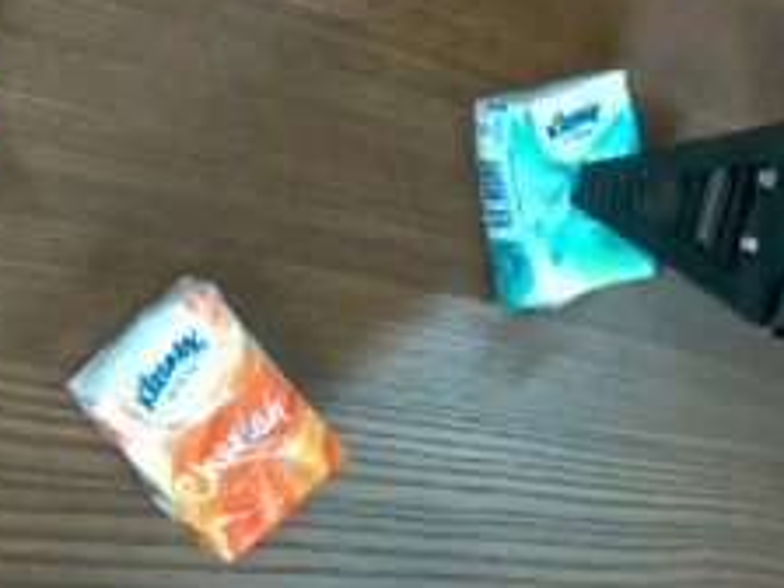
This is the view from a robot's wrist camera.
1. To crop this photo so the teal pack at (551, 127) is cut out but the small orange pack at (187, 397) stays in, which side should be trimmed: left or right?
right
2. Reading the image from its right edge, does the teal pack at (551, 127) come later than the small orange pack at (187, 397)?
no
